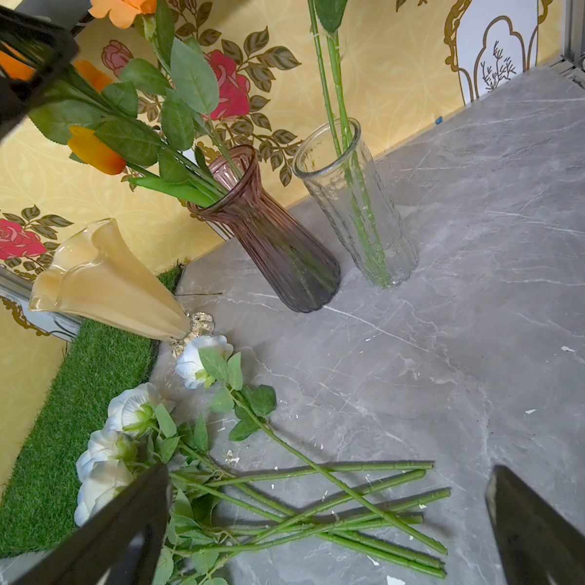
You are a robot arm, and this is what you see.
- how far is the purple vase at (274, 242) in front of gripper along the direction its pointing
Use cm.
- 32.3 cm
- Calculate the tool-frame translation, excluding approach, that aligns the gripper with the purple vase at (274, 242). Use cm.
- 6.1 cm left, 3.9 cm down
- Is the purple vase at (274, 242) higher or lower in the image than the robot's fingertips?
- higher
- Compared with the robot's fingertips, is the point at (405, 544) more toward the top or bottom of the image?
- bottom
